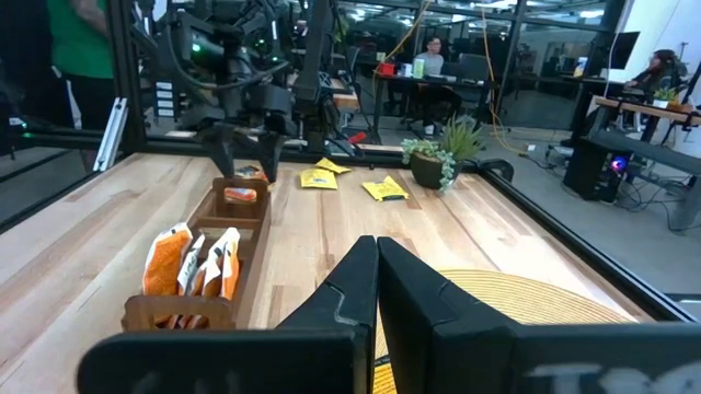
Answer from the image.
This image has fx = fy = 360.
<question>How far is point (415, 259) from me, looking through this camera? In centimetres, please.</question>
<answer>~8.7 cm</answer>
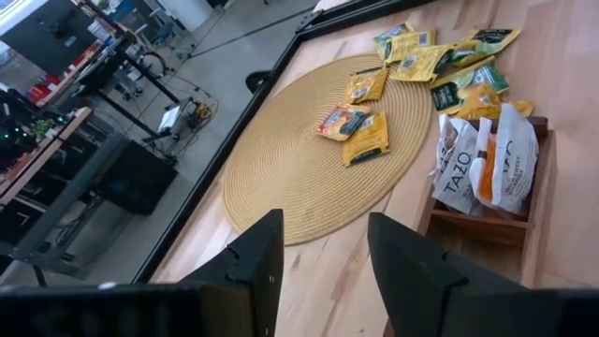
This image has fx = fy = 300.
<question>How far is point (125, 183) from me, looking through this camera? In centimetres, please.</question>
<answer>~252.8 cm</answer>
